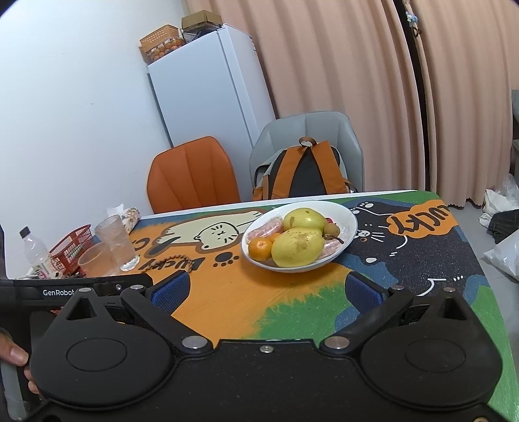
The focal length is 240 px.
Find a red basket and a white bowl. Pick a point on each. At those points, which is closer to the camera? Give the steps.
Red basket: pixel (65, 254), depth ≈ 54.0 cm
White bowl: pixel (343, 217), depth ≈ 43.0 cm
Depths: 43.0 < 54.0
Closer: white bowl
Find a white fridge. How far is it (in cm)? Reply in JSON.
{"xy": [210, 87], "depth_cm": 109.9}
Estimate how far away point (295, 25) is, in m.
1.184
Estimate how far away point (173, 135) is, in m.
1.281
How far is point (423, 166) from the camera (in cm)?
136.4
